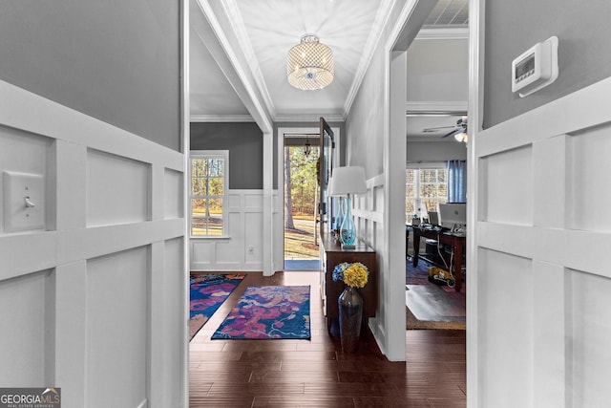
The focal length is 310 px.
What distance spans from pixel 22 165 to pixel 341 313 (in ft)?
7.17

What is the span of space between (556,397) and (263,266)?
4.44 metres

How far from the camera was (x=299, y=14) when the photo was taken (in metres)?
2.46

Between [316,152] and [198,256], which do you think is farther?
[316,152]

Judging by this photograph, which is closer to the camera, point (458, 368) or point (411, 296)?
point (458, 368)

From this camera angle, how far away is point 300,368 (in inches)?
84.0

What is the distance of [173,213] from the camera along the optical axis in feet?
4.39

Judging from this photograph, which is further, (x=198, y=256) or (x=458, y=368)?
(x=198, y=256)

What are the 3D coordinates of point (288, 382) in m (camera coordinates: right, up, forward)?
(-0.10, -1.12, 1.97)

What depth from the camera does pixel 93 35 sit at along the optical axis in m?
0.83

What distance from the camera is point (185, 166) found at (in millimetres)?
1468

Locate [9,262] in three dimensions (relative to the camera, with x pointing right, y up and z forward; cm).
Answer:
(-55, -11, 58)

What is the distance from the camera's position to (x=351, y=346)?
2.35 m

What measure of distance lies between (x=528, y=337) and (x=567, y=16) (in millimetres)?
856

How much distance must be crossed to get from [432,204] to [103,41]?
24.5ft

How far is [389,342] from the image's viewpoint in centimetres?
225

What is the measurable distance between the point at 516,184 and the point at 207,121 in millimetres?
5116

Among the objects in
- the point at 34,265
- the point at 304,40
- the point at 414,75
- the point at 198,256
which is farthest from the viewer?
the point at 198,256

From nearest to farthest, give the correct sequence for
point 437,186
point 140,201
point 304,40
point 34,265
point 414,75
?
point 34,265 → point 140,201 → point 304,40 → point 414,75 → point 437,186

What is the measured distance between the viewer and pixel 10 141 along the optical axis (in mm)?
598

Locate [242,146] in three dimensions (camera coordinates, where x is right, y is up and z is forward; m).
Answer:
(-1.06, 0.97, 5.33)

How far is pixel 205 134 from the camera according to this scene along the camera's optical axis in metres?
5.34

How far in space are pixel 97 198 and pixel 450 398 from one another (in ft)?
6.75
